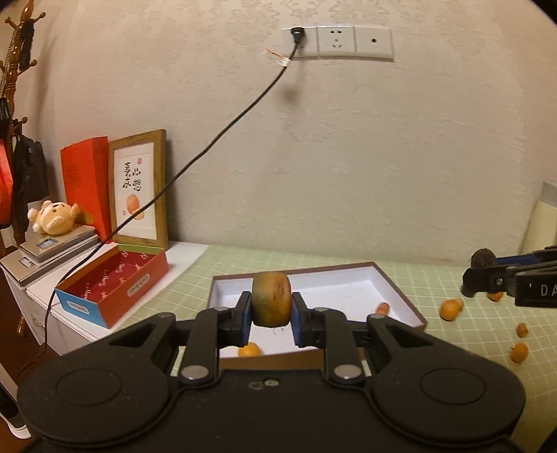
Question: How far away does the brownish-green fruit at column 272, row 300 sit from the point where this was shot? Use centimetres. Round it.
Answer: 14 centimetres.

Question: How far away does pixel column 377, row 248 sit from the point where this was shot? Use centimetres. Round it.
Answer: 63 centimetres.

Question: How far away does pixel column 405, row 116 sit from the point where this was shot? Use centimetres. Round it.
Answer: 49 centimetres.

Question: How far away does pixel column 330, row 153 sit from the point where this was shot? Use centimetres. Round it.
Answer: 58 centimetres.

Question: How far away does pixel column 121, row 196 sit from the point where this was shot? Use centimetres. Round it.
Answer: 73 centimetres.

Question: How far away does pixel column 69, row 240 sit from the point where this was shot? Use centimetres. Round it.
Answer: 65 centimetres.

